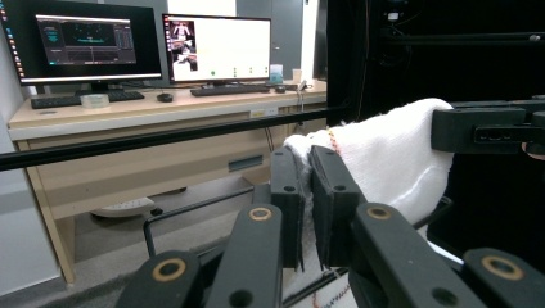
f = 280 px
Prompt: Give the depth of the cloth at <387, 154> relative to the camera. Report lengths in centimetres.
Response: 16.3 cm.

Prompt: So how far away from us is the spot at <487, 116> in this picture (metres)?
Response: 0.151 m.

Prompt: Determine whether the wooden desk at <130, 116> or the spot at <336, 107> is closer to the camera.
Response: The wooden desk at <130, 116>.

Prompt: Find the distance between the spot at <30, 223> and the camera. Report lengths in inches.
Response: 41.8 in.

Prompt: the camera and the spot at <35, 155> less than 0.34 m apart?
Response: No.

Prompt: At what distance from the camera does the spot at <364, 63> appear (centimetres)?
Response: 129.7 cm.

